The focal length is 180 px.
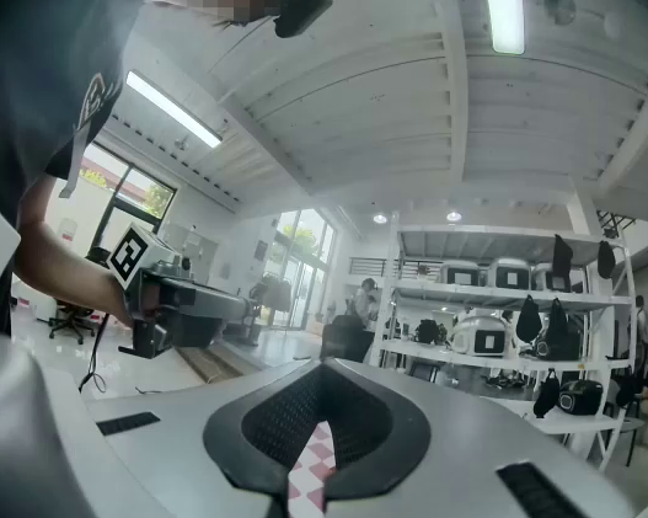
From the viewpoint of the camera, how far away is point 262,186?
291.4 cm

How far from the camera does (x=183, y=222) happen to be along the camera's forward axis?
264.0 centimetres

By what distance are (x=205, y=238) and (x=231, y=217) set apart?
2.657ft

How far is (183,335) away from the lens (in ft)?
0.680

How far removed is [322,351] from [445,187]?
2230mm

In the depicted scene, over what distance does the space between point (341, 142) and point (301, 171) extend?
2.502 ft

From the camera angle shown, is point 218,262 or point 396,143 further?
point 218,262

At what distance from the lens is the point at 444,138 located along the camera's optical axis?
1.439m

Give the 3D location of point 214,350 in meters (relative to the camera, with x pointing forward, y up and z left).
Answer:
(2.358, -1.330, 1.629)

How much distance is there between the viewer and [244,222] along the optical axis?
146.56 inches

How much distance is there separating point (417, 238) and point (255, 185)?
265.4 cm

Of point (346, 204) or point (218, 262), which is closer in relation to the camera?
point (346, 204)

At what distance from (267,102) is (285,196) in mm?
1546

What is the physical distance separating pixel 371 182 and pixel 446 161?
3.027ft

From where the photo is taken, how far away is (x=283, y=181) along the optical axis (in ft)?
8.882

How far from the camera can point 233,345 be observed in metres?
2.752

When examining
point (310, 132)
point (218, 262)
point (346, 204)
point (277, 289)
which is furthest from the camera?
point (277, 289)

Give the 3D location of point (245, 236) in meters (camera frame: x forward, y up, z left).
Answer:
(3.749, 0.471, 1.655)

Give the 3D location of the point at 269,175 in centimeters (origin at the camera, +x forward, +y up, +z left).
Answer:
(260.8, 125.1, 81.0)

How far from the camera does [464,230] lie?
107.6cm

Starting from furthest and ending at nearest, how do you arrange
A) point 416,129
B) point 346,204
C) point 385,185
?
point 346,204 → point 385,185 → point 416,129

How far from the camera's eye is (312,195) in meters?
2.638

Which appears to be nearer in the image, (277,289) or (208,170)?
(208,170)
